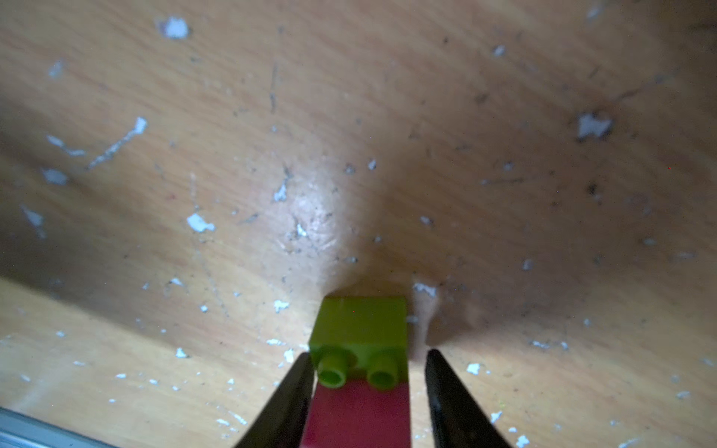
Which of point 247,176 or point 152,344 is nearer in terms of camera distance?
point 247,176

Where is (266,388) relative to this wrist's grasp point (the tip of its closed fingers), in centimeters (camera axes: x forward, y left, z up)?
(3.5, 5.0, -3.0)

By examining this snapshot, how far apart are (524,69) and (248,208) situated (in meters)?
0.084

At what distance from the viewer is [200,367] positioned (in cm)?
12.8

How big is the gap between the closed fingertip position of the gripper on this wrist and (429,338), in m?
0.028

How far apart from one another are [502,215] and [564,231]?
19 mm

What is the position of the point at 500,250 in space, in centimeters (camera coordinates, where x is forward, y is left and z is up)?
(7.9, -4.4, -0.8)

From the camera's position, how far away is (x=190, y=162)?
78 mm

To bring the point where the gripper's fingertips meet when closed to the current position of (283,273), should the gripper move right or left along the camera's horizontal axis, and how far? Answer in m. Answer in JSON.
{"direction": "left", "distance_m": 0.030}

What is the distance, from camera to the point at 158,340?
12.2 centimetres

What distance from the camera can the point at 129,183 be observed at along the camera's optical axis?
0.084 m

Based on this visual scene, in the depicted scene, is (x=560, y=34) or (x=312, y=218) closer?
(x=560, y=34)

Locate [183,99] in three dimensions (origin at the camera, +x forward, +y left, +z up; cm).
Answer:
(7.0, 4.9, 3.2)

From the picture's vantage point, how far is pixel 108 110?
7.3 cm

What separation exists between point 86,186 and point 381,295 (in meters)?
0.109

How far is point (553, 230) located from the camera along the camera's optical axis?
0.074 metres

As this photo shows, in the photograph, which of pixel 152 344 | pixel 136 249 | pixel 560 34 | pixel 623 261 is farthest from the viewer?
pixel 152 344

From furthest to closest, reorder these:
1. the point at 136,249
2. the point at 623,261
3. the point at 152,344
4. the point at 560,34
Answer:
the point at 152,344 → the point at 136,249 → the point at 623,261 → the point at 560,34

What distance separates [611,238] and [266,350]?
0.443ft

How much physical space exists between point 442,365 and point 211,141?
0.326ft

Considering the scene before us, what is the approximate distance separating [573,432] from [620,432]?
0.019m

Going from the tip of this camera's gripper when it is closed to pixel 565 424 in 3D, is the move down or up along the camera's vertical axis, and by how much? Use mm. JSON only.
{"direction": "down", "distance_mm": 37}

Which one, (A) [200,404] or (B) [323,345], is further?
(A) [200,404]

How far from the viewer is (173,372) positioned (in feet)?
0.439

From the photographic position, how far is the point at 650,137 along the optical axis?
6.1 cm

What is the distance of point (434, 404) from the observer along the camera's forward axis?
0.296 feet

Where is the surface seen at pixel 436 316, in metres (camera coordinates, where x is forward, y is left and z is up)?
(0.095, -0.028, -0.033)
